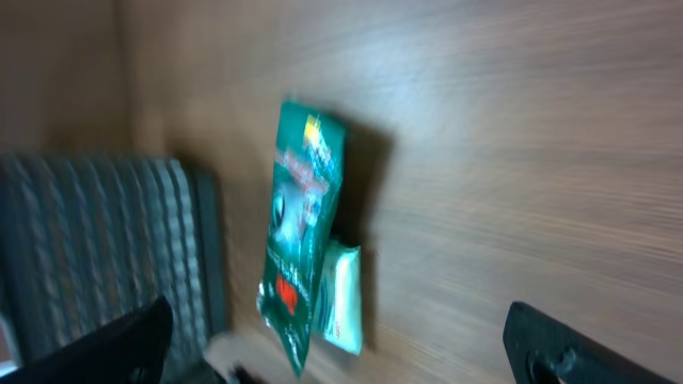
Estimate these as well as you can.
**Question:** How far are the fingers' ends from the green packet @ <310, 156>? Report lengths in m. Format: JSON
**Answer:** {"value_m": 0.249}

